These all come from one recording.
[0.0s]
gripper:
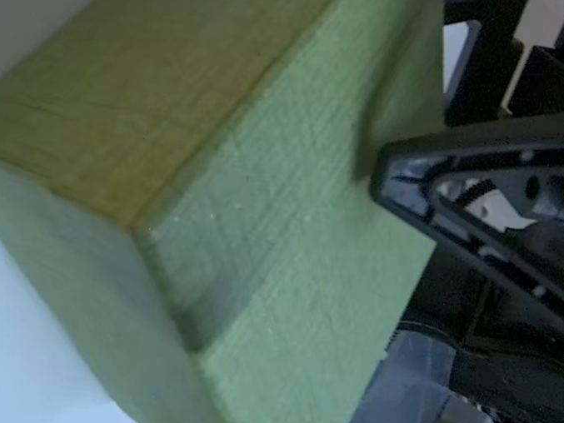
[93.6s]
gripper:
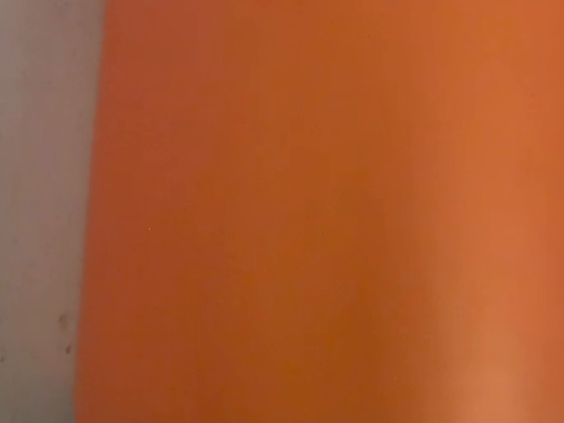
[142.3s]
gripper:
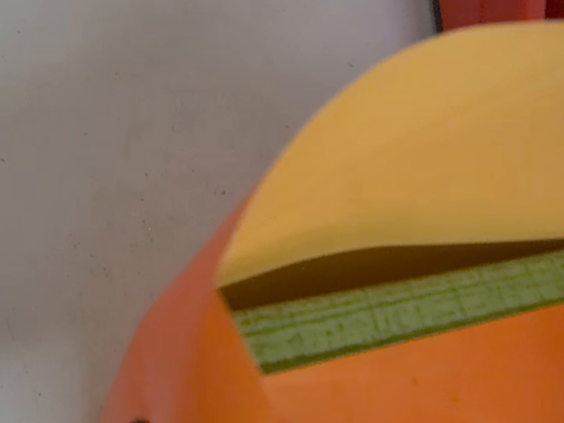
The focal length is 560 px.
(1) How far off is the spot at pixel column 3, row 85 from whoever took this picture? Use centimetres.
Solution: 22.9 centimeters
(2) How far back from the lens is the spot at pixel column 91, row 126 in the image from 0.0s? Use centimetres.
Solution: 11.5 centimeters
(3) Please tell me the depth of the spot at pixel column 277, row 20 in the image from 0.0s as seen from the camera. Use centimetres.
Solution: 13.0 centimeters
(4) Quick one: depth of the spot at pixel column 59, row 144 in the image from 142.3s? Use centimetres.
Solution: 23.3 centimeters
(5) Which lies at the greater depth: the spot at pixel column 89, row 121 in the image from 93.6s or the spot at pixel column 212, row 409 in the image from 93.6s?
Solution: The spot at pixel column 89, row 121 in the image from 93.6s
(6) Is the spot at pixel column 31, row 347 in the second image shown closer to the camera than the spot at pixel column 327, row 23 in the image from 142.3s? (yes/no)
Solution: Yes
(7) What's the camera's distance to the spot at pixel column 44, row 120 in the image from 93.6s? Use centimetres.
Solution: 9.6 centimeters
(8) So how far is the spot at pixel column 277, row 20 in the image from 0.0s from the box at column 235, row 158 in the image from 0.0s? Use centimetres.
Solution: 3.7 centimeters
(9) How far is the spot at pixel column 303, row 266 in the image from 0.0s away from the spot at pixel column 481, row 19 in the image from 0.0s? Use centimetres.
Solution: 14.8 centimeters
